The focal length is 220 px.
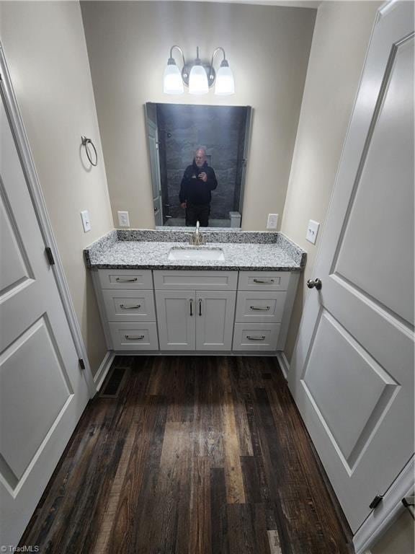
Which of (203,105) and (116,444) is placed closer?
(116,444)

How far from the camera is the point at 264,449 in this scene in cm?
124

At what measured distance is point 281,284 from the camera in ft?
4.99

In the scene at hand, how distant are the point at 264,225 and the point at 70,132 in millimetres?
1425

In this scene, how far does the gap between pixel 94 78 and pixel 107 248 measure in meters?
1.09

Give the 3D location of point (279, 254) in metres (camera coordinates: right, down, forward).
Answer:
(0.55, -0.17, 1.66)

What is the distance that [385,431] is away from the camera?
0.76 metres

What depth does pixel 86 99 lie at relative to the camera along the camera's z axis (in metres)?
1.36

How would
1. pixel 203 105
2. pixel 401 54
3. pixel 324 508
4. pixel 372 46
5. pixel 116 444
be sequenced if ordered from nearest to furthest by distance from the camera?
1. pixel 401 54
2. pixel 372 46
3. pixel 324 508
4. pixel 116 444
5. pixel 203 105

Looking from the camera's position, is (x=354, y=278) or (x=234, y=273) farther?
(x=234, y=273)

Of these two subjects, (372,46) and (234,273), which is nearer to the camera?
(372,46)

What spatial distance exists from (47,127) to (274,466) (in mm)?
2049

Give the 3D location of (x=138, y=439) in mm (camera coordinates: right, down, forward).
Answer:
(-398, 940, 1264)

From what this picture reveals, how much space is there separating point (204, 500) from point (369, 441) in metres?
0.79

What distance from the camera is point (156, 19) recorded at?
51.4 inches

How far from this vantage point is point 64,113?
1158mm

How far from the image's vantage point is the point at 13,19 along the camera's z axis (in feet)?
2.75

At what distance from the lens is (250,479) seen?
111 centimetres

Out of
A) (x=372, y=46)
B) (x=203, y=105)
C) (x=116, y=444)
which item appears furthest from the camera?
(x=203, y=105)

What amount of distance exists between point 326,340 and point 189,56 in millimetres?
1879

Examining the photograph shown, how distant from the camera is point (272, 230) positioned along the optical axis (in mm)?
1829

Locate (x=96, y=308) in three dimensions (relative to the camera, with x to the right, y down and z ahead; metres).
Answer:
(-0.78, 0.22, 1.54)

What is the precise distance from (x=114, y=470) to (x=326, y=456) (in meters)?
1.08
